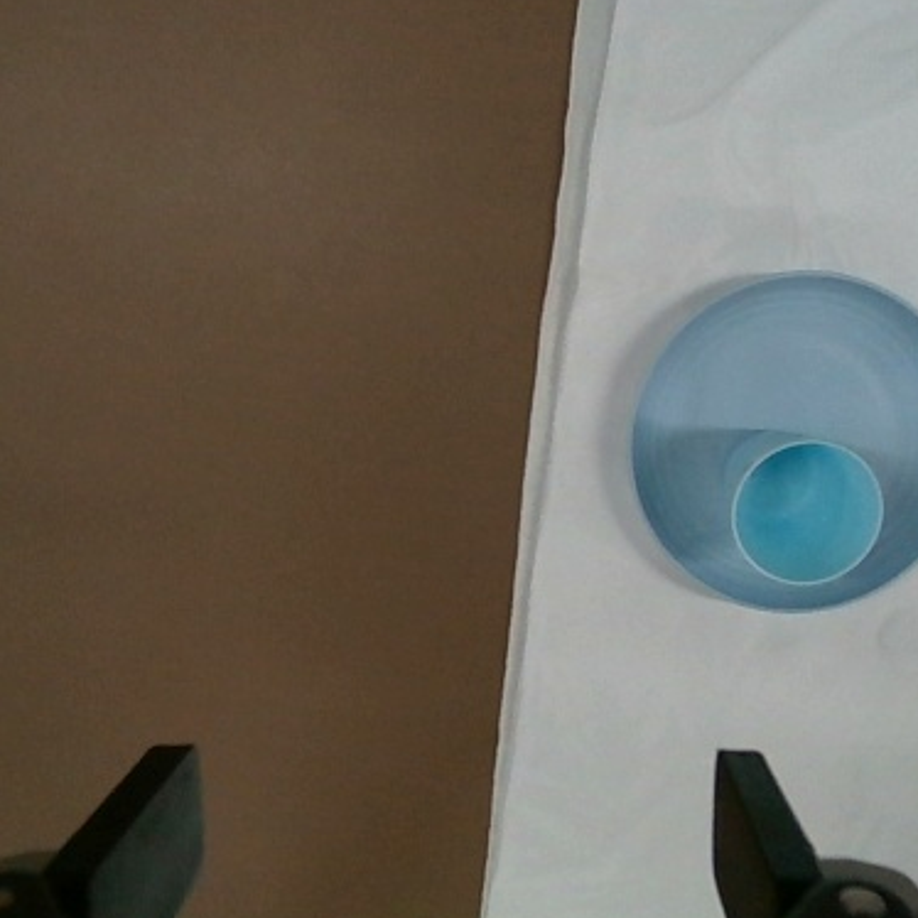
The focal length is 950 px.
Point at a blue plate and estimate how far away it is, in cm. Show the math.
Location: (821, 357)
Edges: (686, 325), (916, 556)
Apparent size = √((916 - 686)² + (556 - 325)²) = 326 px
Physical size ≈ 19.3 cm
Depth = focal length · physical size / apparent size = 950 · 19.3 / 326 = 56.2 cm
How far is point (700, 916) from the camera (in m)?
0.619
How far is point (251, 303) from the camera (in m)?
0.564
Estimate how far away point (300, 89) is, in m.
0.544
